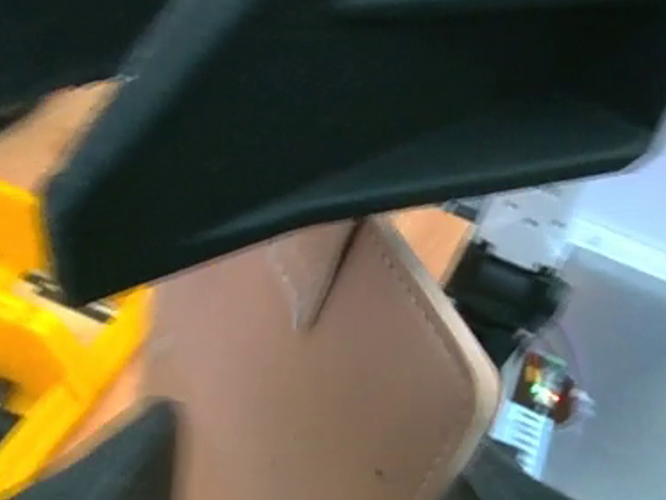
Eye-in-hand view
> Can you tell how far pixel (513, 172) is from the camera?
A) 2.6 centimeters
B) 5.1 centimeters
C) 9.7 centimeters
C) 9.7 centimeters
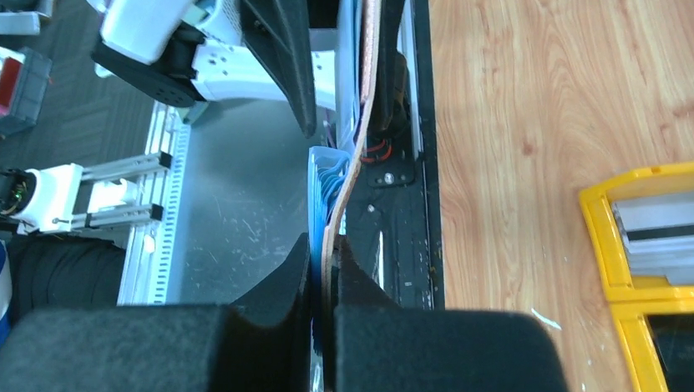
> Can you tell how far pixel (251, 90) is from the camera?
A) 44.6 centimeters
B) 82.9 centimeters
A) 44.6 centimeters
